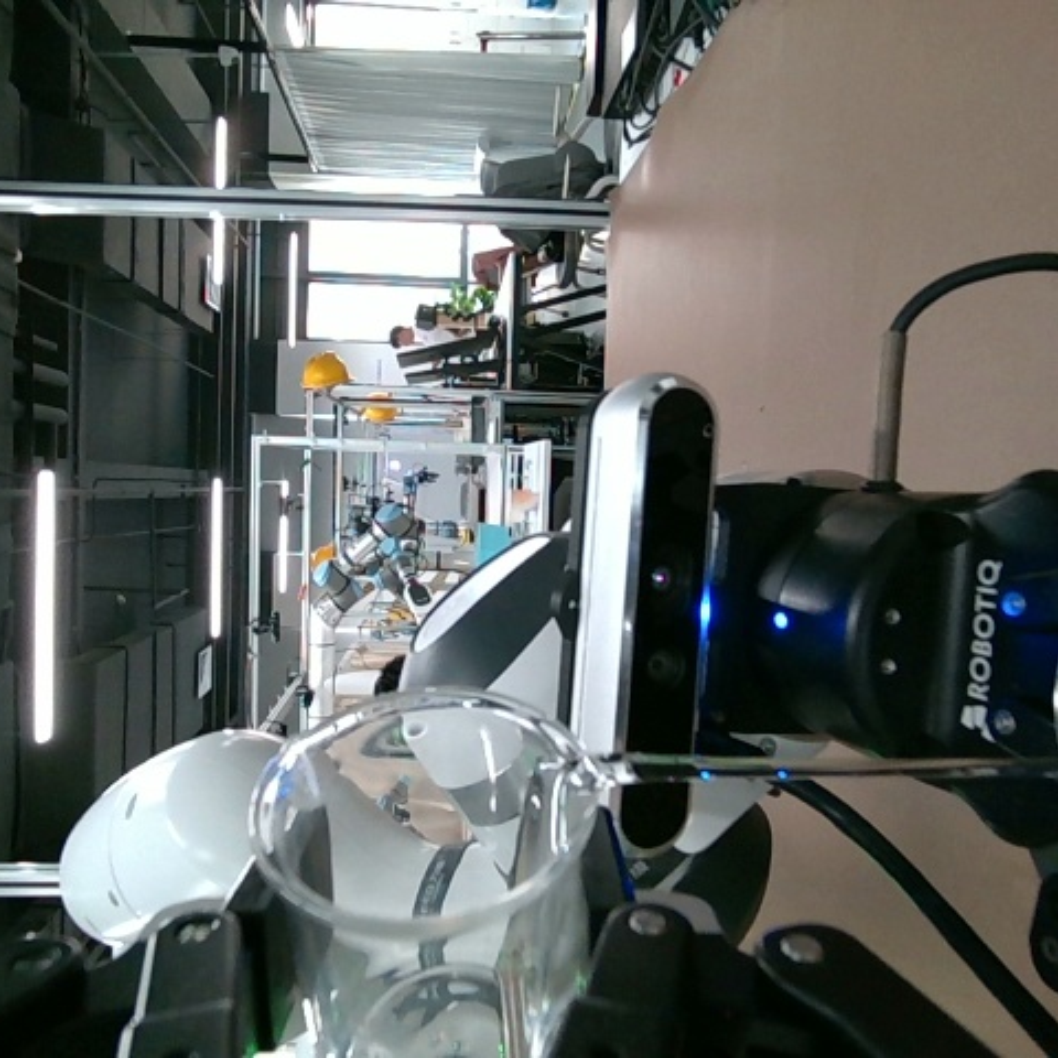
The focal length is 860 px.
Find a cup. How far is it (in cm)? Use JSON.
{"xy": [422, 825], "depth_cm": 15.7}
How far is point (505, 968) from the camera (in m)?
0.122
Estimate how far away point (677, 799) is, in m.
0.220
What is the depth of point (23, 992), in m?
0.100
